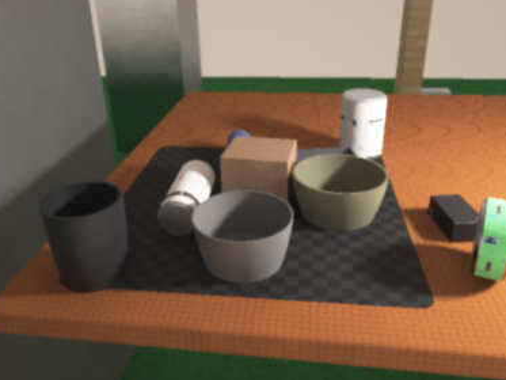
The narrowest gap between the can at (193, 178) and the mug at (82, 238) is 54 millimetres.
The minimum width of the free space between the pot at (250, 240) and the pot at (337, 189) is 45 millimetres.
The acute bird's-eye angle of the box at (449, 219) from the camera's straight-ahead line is 3°.
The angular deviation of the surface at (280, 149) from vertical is 90°.
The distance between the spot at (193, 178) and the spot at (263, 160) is 101 millimetres.
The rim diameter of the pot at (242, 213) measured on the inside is 112 millimetres.
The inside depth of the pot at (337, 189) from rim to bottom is 58 millimetres.
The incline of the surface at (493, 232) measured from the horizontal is 52°.
